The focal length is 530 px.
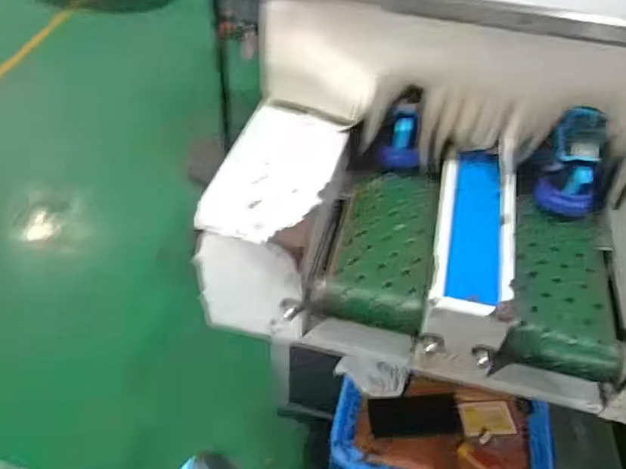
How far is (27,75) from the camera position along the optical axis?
5.961 feet

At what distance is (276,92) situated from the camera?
82.9 centimetres

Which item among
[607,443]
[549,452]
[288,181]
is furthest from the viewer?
[607,443]

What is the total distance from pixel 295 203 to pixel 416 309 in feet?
0.71

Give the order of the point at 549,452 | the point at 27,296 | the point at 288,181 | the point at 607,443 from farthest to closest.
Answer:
the point at 27,296
the point at 607,443
the point at 549,452
the point at 288,181

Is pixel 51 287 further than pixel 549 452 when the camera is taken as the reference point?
Yes

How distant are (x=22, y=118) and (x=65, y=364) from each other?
2.812 feet

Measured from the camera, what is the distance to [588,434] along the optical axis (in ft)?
4.66

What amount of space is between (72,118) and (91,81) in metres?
0.15

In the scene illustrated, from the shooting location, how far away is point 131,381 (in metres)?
1.82

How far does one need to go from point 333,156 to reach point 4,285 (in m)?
1.49

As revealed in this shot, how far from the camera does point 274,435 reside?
58.76 inches

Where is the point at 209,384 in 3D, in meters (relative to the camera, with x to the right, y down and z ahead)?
(-0.364, 0.529, 1.876)

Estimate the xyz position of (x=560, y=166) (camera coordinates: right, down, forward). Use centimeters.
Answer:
(36.4, -10.1, 78.3)

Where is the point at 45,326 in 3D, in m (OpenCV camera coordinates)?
(-0.891, 0.306, 1.773)

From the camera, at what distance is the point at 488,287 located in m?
0.69

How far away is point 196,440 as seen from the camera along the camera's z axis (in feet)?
6.01

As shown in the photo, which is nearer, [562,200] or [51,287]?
[562,200]

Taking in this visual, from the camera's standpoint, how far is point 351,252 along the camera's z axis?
771mm

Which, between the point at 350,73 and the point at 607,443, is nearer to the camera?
the point at 350,73

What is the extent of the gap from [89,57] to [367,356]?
1501 mm

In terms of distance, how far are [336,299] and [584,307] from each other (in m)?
0.33

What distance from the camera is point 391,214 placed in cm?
82.8
